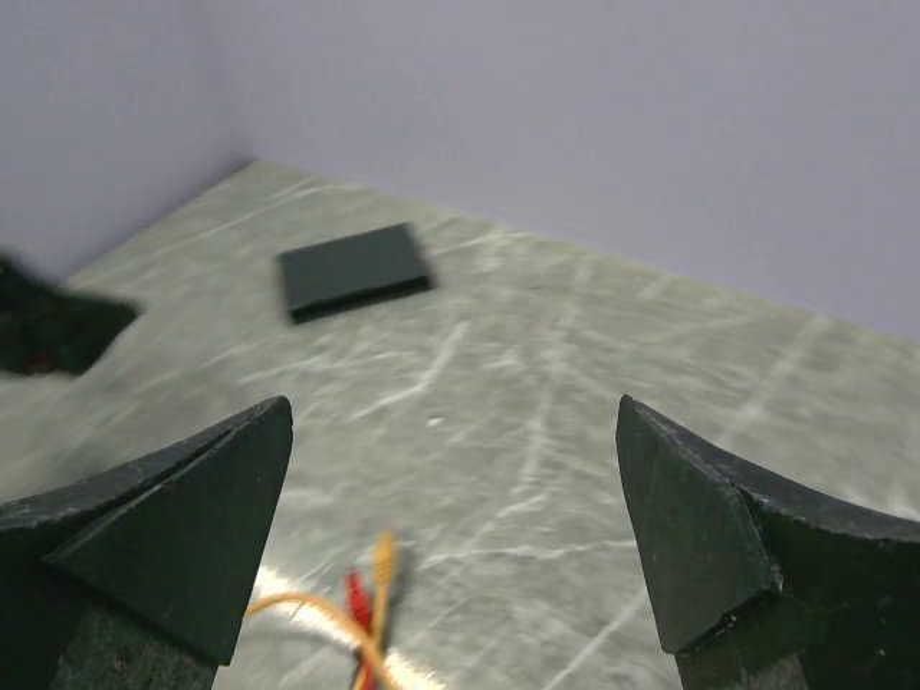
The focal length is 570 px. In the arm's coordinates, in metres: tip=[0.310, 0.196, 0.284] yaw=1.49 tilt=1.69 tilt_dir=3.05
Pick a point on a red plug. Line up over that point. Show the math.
Red plug: pixel (360, 603)
Spot straight below the gripper: below the image
Error right in the image ~ -0.088 m
Error up in the image ~ 0.050 m
Image right, in the arm's axes = (cos(yaw), sin(yaw)) = (cos(1.49), sin(1.49)) = (0.081, 0.997)
Image up, in the arm's axes = (-sin(yaw), cos(yaw)) = (-0.997, 0.081)
Move = error right * image right + error up * image up = -0.088 * (0.081, 0.997) + 0.050 * (-0.997, 0.081) = (-0.057, -0.084) m
New position = tip + move = (0.310, 0.196) + (-0.057, -0.084) = (0.253, 0.112) m
Distance to move = sqrt((-0.057)**2 + (-0.084)**2) = 0.102 m
Lined up already (within 0.02 m)? 0.102 >= 0.02, so no
